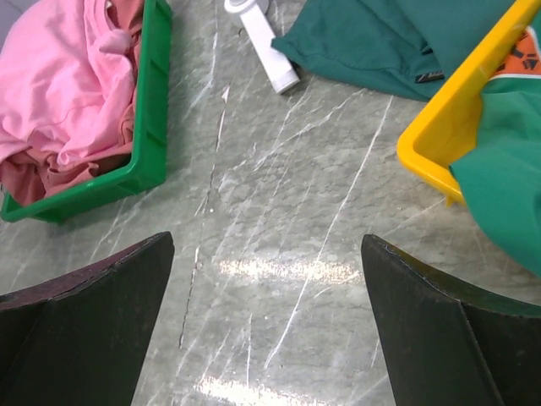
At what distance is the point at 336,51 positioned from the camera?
0.372 metres

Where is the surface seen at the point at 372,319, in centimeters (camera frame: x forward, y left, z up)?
(27.2, -7.8, -9.7)

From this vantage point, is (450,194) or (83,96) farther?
(83,96)

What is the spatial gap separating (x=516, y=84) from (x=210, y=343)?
0.350 metres

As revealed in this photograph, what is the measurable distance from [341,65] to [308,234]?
0.615ft

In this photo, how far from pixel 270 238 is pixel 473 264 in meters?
0.179

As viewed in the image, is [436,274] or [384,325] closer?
[436,274]

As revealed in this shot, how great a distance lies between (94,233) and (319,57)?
0.370 m

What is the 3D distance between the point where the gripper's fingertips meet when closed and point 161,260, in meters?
0.045

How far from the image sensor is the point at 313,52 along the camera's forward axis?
379 millimetres

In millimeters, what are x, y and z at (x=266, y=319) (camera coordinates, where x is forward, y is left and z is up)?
(309, 10, -110)

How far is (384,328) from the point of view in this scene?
0.119 metres

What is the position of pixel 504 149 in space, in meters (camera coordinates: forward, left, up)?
(0.203, -0.140, 0.032)

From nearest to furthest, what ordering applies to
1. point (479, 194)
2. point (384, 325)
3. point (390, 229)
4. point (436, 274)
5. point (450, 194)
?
point (436, 274) < point (384, 325) < point (479, 194) < point (450, 194) < point (390, 229)

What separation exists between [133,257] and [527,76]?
0.308m

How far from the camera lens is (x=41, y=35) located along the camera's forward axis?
0.478m

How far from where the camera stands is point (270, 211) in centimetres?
34.7

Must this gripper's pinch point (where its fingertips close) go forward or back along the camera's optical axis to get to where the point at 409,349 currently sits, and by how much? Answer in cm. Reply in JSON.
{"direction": "back", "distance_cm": 5.3}

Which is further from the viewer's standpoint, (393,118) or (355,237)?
(393,118)

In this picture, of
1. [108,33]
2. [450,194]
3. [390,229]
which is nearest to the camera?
[450,194]

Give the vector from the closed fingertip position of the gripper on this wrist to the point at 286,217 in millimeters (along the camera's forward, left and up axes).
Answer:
(188, -15, 2)

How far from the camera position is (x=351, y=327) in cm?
27.7

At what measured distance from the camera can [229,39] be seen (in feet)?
1.553

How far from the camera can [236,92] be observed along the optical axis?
43.0 centimetres

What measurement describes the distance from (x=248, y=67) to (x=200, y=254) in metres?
0.250

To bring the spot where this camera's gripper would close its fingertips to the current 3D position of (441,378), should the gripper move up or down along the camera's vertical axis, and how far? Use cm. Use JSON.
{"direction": "down", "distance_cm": 2.3}

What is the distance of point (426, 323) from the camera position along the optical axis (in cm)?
8.5
